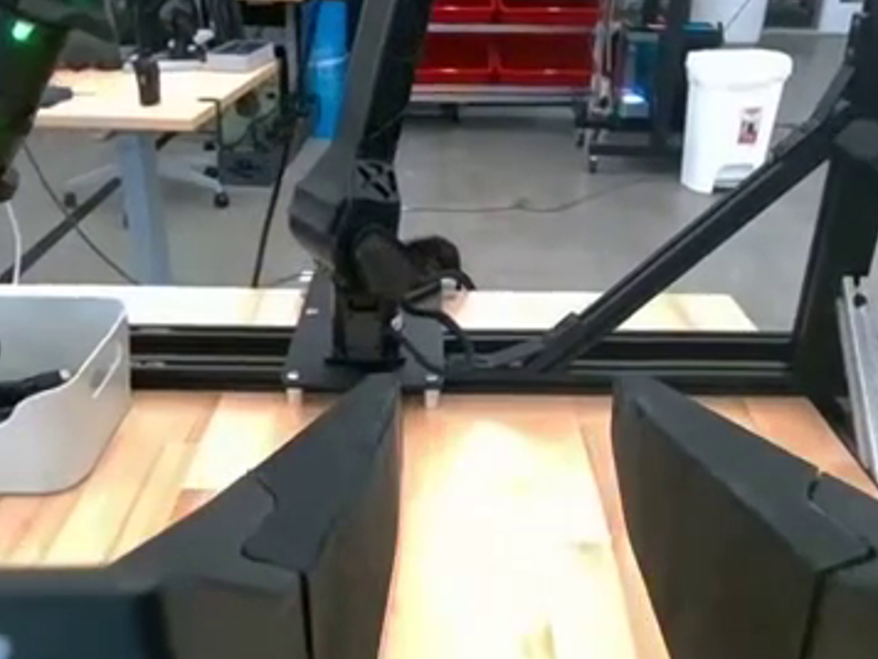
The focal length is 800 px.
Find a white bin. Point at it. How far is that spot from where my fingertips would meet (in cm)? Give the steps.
Where the fingertips would meet: at (515, 416), depth ≈ 11.0 cm
White bin: at (738, 80), depth ≈ 347.5 cm
Ahead = object depth - fingertip depth = 347.5 - 11.0 = 336.5 cm
Right of the fingertips ≈ 128.9 cm
Down from the fingertips ≈ -87.4 cm
Straight-line distance = √(ahead² + right² + down²) = √(336.5² + 128.9² + (-87.4)²) = 370.8 cm
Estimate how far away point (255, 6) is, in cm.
374.7
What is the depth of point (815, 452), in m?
0.583
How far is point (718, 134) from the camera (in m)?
3.571
